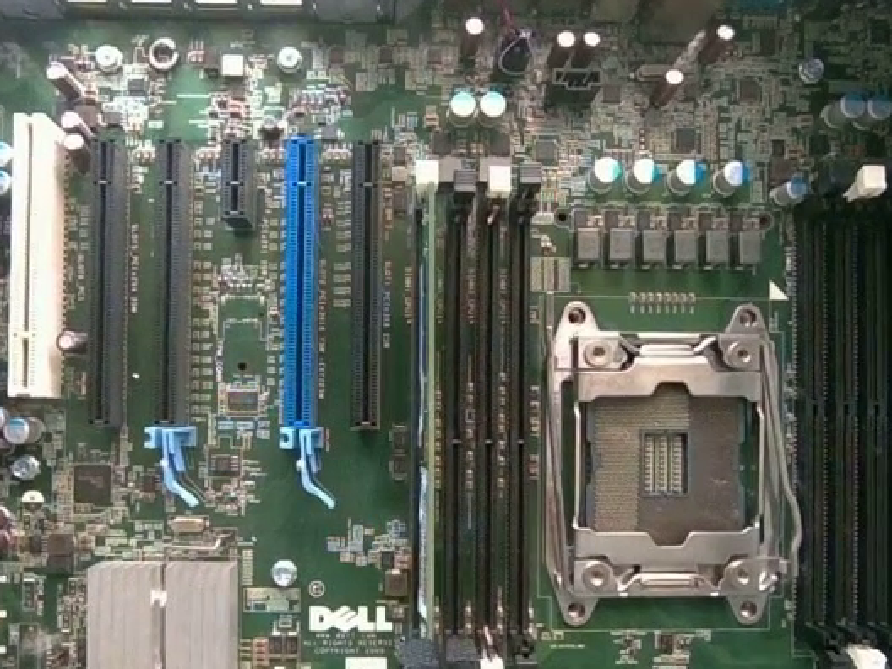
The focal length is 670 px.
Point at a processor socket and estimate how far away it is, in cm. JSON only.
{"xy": [668, 458], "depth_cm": 21.5}
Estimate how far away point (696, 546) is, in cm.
21.2
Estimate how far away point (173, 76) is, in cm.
21.6
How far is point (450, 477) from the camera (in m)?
0.213
